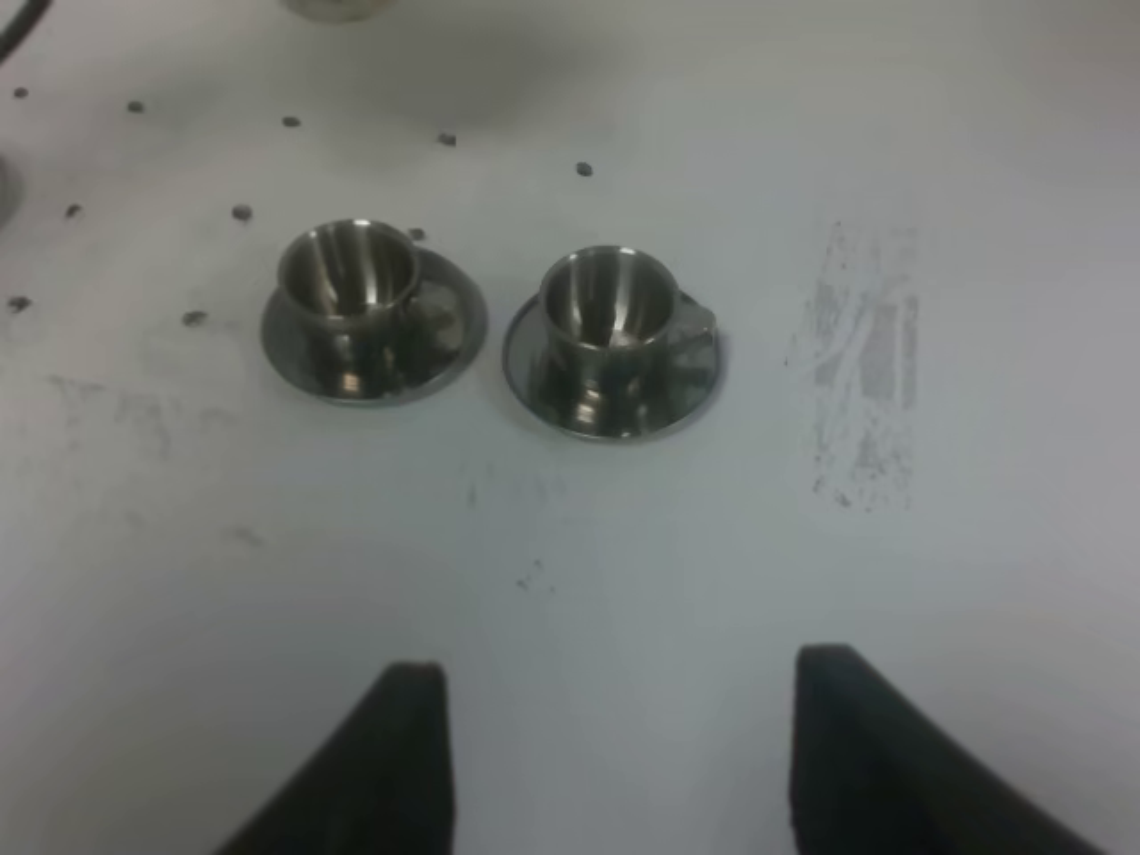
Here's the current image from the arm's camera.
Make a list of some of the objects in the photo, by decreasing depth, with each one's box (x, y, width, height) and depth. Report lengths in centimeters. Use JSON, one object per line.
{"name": "metal cup", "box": [278, 219, 142, 164], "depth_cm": 46.8}
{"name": "metal saucer", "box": [262, 249, 226, 157], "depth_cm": 46.5}
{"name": "metal cup", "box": [538, 246, 142, 149], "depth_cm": 45.4}
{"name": "metal saucer", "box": [502, 294, 221, 148], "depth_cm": 44.3}

